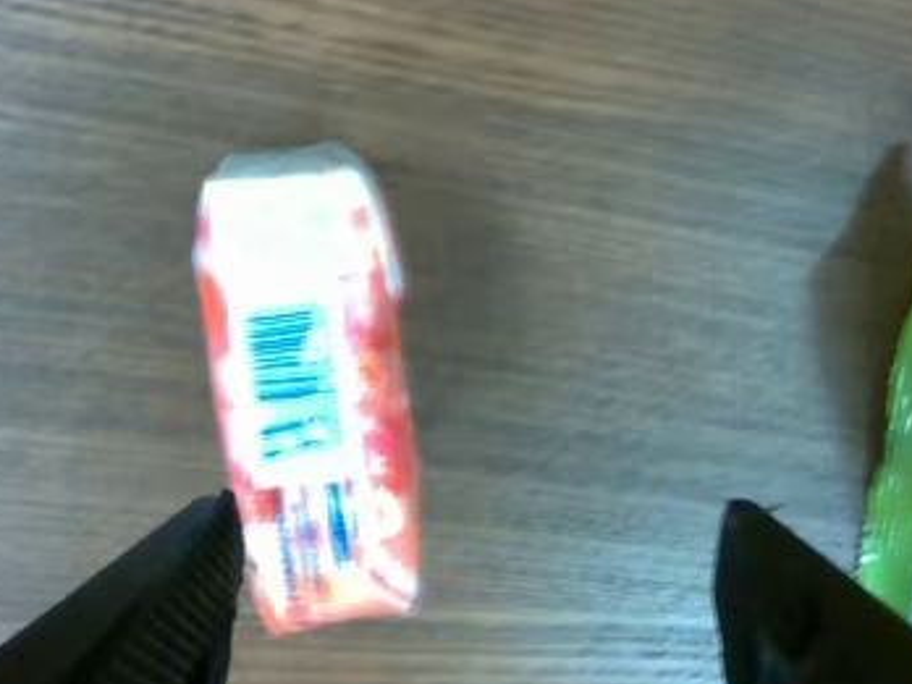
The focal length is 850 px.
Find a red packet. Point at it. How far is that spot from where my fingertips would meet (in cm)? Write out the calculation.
Where the fingertips would meet: at (475, 540), depth ≈ 9.5 cm
Red packet: at (294, 252), depth ≈ 12.4 cm
Ahead = object depth - fingertip depth = 12.4 - 9.5 = 2.9 cm
Right of the fingertips ≈ -2.6 cm
Down from the fingertips ≈ -3.1 cm
Straight-line distance = √(ahead² + right² + down²) = √(2.9² + (-2.6)² + (-3.1)²) = 5.0 cm
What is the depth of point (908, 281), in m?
0.20
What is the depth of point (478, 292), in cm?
18.5
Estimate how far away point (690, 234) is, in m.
0.19
